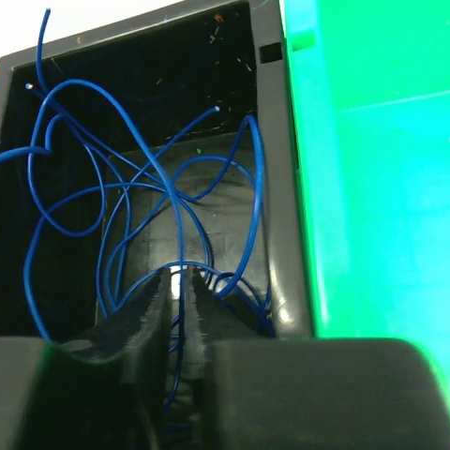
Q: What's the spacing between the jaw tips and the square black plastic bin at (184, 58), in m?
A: 0.088
